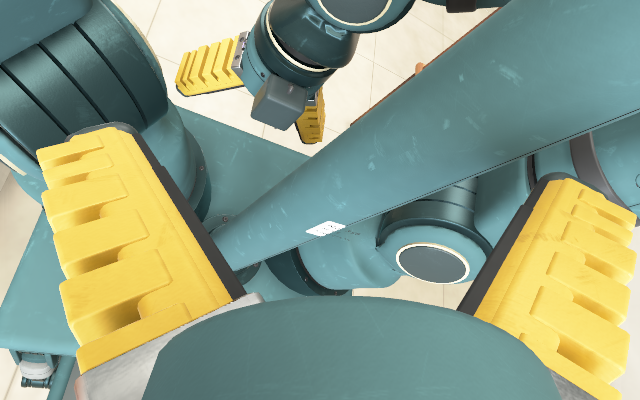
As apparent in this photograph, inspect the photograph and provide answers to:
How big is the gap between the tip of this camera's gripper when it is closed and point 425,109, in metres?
0.054

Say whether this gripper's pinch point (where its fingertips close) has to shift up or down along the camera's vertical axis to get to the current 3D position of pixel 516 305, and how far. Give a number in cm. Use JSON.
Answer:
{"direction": "down", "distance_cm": 2.3}

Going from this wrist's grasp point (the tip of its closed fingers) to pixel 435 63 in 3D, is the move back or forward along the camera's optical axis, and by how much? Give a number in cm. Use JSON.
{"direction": "forward", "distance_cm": 3.1}

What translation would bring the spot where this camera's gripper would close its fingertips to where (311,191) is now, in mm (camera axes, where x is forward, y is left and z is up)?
(106, 11, 1)

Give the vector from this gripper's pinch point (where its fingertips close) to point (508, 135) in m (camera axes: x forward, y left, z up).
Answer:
(0.011, -0.058, 0.018)

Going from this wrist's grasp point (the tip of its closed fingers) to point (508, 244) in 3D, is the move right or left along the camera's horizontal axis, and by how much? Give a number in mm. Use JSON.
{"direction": "right", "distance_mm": 37}

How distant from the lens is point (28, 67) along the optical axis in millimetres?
208

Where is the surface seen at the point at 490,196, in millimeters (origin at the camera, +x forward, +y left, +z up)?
(339, -152, 3)

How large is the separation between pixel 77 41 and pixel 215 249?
21.3cm

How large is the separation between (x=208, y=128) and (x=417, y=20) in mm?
2171

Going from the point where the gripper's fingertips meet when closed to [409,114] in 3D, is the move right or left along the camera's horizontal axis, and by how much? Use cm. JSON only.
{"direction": "right", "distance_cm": 3.0}

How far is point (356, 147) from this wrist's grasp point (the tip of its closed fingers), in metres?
0.071

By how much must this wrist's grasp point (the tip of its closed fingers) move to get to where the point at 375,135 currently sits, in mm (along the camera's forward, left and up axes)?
(54, -19, 26)

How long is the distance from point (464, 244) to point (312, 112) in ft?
0.600

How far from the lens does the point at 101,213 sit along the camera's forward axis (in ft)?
0.254

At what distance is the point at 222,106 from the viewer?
1.470 m

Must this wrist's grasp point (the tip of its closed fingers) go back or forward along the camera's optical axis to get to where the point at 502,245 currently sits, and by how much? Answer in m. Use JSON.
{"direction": "back", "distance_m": 0.033}

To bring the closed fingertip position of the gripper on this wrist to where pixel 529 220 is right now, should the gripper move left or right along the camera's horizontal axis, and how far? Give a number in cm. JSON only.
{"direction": "right", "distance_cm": 4.5}

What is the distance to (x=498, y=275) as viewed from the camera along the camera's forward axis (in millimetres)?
78

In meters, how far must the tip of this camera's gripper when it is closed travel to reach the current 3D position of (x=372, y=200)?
0.079
